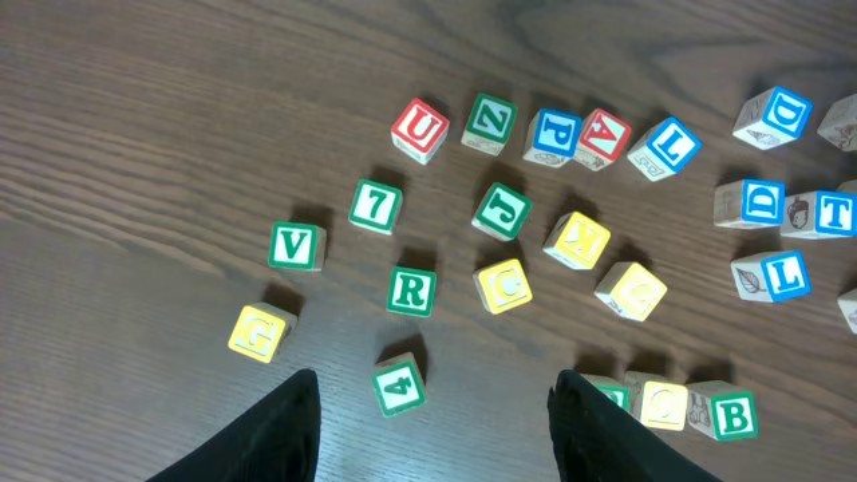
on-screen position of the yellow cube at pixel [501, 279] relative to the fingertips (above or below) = above
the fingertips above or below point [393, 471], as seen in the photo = above
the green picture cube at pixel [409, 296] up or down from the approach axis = down
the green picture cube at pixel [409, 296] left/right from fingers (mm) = 15 left
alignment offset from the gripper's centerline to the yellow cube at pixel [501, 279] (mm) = 47 right, then 79 down
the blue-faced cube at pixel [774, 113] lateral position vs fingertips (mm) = 244 right
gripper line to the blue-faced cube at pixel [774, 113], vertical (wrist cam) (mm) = 19 up
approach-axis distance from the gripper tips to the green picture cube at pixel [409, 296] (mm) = 173
